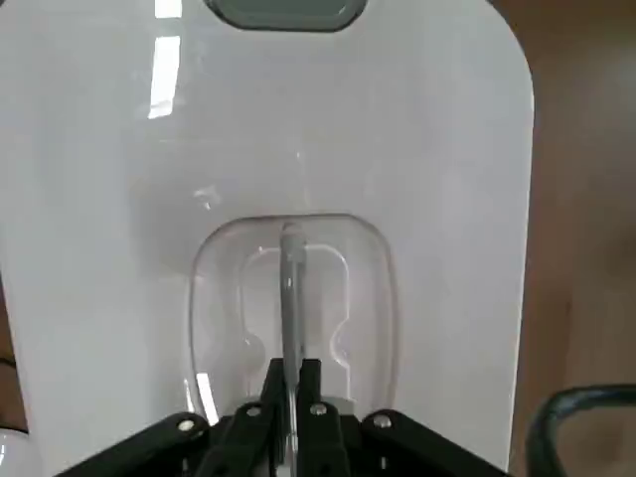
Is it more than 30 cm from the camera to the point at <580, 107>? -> Yes
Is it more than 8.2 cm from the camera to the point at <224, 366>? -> Yes
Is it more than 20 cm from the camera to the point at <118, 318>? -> No
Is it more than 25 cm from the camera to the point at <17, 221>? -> No
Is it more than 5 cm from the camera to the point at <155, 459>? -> Yes
